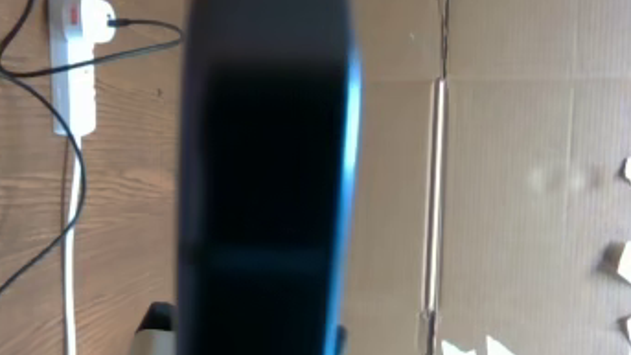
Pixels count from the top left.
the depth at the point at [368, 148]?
105.1 cm

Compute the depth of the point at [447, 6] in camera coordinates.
103.3 cm

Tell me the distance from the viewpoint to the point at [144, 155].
88.7 cm

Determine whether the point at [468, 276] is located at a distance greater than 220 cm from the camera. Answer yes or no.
no

